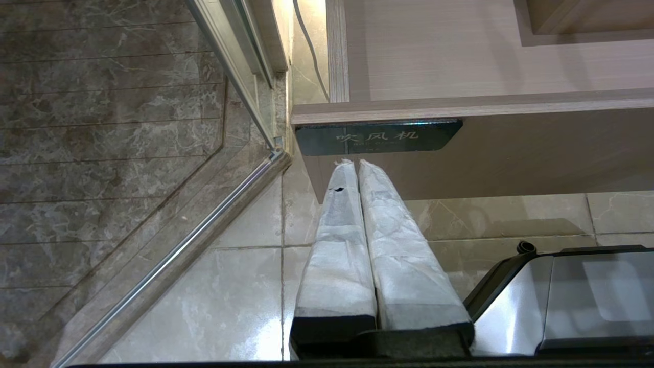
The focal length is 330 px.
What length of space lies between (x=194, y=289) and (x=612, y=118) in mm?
590

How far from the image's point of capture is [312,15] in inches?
28.22

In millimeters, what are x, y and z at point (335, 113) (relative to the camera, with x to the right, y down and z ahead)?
(6, -42, 179)

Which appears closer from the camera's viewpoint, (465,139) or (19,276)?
(465,139)

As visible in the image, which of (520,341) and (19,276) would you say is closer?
(520,341)

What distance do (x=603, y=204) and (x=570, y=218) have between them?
6.8 centimetres

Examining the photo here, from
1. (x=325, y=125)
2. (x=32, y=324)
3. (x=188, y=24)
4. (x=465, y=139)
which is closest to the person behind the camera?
(x=325, y=125)

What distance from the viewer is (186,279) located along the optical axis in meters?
0.575

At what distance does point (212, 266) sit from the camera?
0.581 metres

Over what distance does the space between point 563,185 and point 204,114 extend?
58.9 centimetres

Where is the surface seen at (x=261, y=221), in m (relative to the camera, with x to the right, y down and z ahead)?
(-0.117, 0.057, 0.601)

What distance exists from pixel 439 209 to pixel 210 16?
18.97 inches

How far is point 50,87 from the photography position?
26.22 inches

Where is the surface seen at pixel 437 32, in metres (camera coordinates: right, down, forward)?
(0.141, -0.200, 0.410)

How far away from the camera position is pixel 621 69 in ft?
1.293

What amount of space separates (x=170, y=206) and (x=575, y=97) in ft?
1.949

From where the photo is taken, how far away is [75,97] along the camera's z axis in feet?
2.157

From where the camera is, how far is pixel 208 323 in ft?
1.826

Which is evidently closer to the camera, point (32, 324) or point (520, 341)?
point (520, 341)

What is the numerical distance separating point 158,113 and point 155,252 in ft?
0.900

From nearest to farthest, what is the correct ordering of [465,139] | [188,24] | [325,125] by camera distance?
1. [325,125]
2. [465,139]
3. [188,24]

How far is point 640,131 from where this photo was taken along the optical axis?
211mm

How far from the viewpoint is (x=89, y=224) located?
586 millimetres
